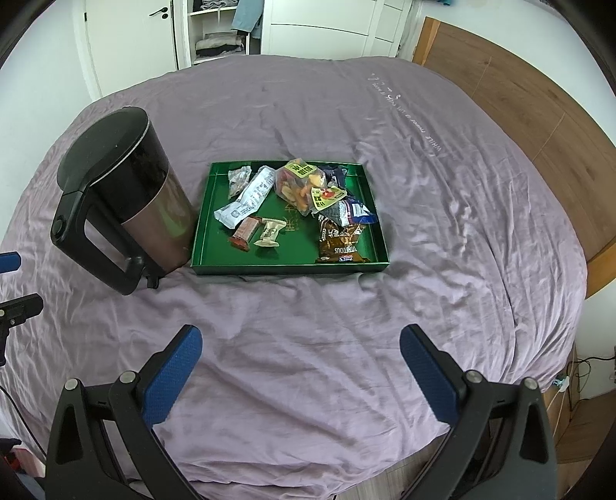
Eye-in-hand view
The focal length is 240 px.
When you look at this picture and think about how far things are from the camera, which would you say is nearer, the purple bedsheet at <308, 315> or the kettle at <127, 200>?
The kettle, by the look of it.
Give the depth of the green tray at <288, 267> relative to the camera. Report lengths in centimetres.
About 32.5 cm.
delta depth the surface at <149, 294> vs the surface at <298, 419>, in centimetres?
Looks like 5.7 cm.
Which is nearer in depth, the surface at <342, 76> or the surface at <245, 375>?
Closer: the surface at <245, 375>
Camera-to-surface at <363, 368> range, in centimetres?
Roughly 27.5 cm.
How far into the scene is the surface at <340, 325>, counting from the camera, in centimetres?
That's 29.8 cm.
